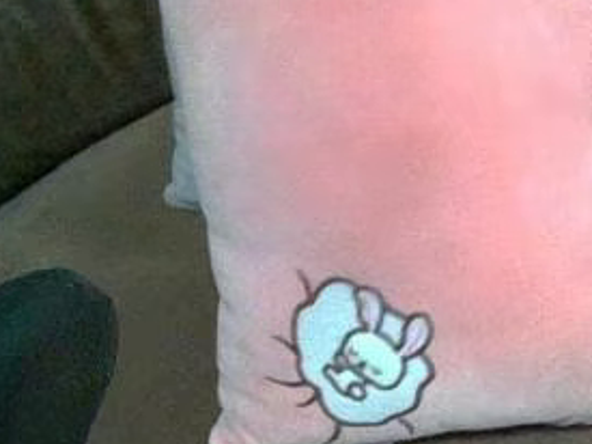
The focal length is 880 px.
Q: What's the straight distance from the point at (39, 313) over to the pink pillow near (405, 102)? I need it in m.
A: Just about 0.36 m.
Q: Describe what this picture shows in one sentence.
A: A pink pillow with a cartoon of a sleeping bunny near its lower corner rests on a dark brownish seat, with a dark rounded shape at the lower left.
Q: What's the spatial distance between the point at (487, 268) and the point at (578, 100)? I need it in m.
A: Estimated: 0.10 m.
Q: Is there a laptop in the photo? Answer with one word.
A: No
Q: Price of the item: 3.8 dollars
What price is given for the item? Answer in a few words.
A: 3.8 dollars
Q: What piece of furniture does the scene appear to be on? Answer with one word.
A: Sofa
